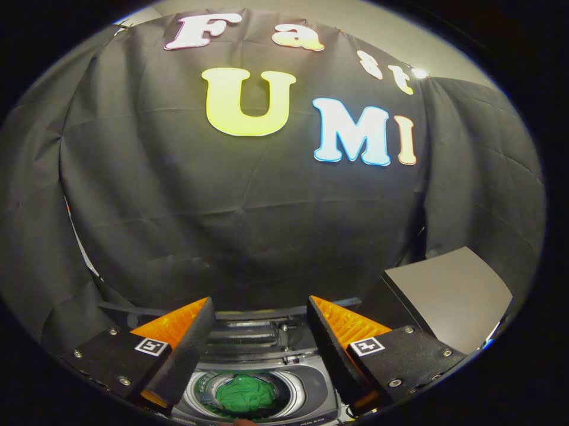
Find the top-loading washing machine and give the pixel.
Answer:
(317,387)

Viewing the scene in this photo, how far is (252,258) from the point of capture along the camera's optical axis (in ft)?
2.354

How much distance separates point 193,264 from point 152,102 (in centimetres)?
65.0

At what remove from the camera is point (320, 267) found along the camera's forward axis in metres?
0.846

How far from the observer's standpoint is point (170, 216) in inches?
21.33

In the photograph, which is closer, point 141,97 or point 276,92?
point 141,97

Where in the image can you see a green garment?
(244, 393)

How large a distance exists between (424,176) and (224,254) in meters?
1.136

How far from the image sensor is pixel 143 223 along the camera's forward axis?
1.611 feet

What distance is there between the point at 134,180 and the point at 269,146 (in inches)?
17.80

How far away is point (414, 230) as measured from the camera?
0.993m

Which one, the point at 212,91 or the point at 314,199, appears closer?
the point at 212,91

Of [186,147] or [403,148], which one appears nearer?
[186,147]

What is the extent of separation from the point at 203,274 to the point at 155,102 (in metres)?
0.706

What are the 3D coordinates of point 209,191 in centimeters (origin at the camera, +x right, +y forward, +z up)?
(-23.5, 57.9, 8.1)

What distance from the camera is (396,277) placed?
275 millimetres

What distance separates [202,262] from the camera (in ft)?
2.097

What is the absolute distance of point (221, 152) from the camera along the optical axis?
560 mm

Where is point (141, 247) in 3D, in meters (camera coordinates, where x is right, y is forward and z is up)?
(-0.467, 0.502, -0.125)
